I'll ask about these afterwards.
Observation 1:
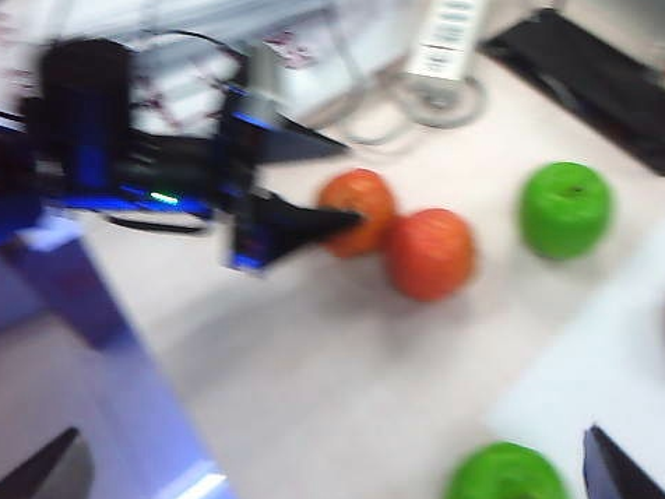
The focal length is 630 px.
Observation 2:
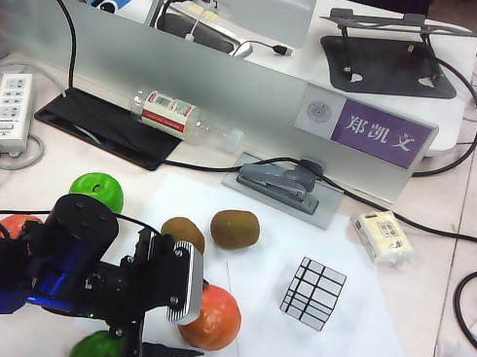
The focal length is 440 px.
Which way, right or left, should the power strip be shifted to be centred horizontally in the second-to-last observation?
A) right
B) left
B
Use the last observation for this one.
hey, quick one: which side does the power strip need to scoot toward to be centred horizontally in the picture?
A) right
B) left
A
